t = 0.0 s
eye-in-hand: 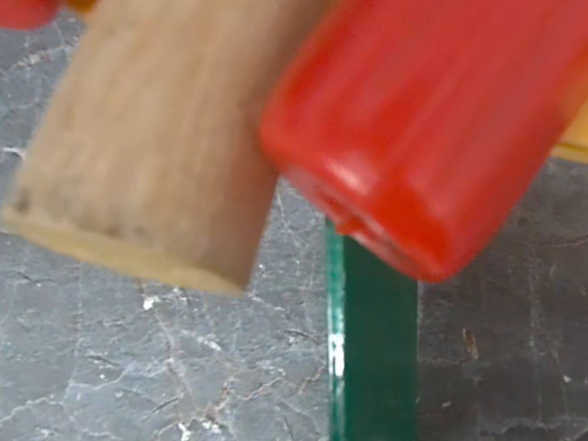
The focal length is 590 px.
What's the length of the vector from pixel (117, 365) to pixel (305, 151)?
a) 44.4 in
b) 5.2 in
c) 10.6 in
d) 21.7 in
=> b
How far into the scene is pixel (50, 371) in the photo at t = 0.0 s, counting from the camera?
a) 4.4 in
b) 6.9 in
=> b
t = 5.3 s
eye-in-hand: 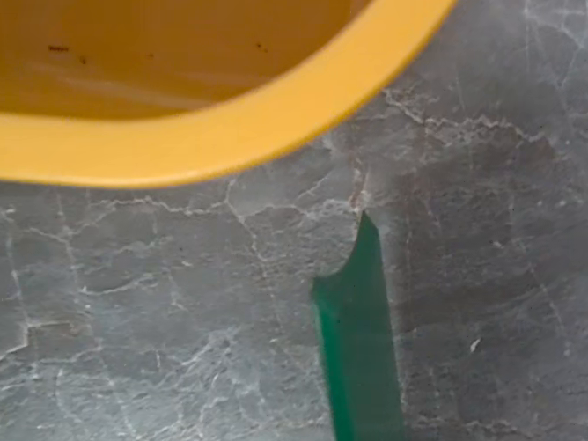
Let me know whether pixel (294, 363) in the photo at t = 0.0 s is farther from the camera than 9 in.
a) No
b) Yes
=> a
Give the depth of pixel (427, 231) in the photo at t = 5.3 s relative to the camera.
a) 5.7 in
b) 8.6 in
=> a
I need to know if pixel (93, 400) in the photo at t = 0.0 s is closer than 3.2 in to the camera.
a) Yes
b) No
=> b
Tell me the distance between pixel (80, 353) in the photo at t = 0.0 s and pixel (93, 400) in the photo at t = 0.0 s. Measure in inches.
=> 0.5 in
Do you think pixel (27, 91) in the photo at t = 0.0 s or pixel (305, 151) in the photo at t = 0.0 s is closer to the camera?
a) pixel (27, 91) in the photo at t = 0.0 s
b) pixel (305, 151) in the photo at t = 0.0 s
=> b
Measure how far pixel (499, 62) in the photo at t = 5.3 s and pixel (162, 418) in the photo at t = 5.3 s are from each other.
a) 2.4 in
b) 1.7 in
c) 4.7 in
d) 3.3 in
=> c
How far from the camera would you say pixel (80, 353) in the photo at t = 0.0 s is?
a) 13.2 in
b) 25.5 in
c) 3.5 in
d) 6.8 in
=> d
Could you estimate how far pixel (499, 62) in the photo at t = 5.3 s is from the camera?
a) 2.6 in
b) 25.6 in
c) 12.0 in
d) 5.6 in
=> d
